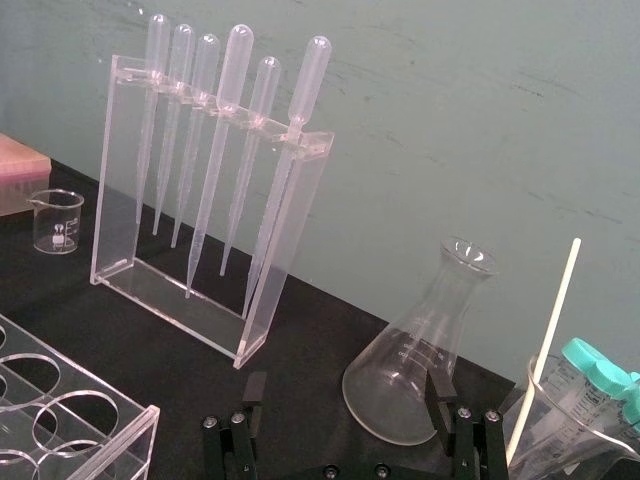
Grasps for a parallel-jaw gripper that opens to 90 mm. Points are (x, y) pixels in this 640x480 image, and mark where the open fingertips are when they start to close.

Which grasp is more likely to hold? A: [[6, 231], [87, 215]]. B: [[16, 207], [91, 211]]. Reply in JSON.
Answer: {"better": "A", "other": "slips"}

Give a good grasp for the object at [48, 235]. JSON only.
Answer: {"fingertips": [[14, 225], [94, 228]]}

